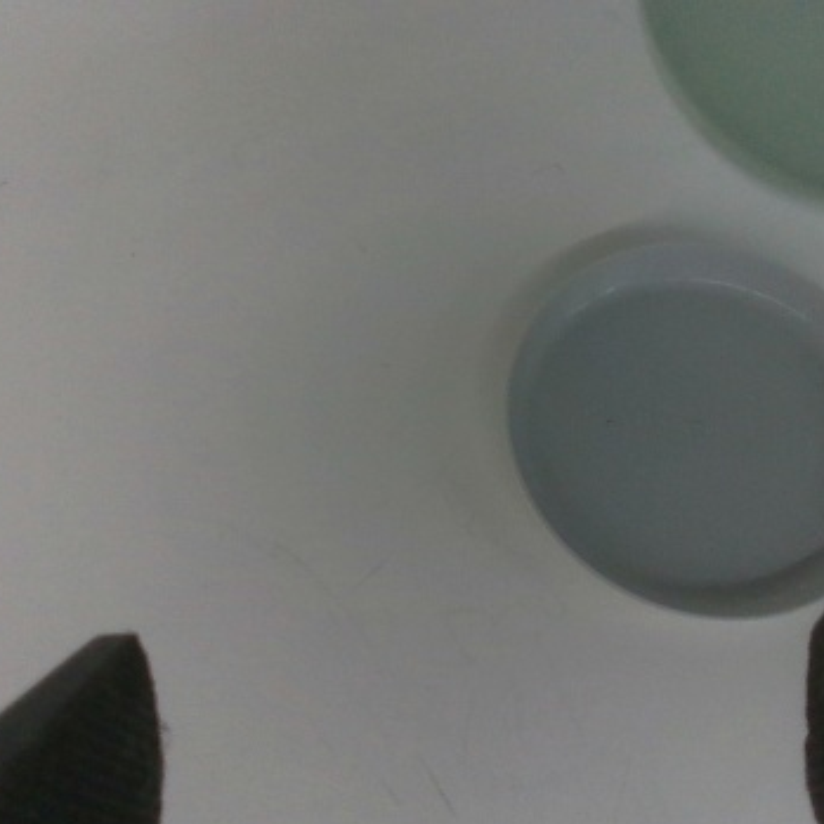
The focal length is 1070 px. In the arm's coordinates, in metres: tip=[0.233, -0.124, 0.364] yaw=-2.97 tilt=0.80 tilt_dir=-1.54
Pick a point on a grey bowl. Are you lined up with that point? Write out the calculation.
Grey bowl: at (709, 414)
Where the gripper would land if lowered straight down: below the picture
Offset right in the picture ≈ 0.165 m
Offset up in the picture ≈ 0.196 m
Picture right, in the arm's axes = (cos(yaw), sin(yaw)) = (cos(-2.97), sin(-2.97)) = (-0.985, -0.171)
Picture up, in the arm's axes = (-sin(yaw), cos(yaw)) = (0.171, -0.985)
Move = offset right × picture right + offset up × picture up = 0.165 × (-0.985, -0.171) + 0.196 × (0.171, -0.985) = (-0.129, -0.221) m
Goal = tip + move = (0.233, -0.124) + (-0.129, -0.221) = (0.104, -0.345) m
Length of the move = √((-0.129)² + (-0.221)²) = 0.256 m
Lined up (within 0.02 m)? 0.256 ≥ 0.02, so no
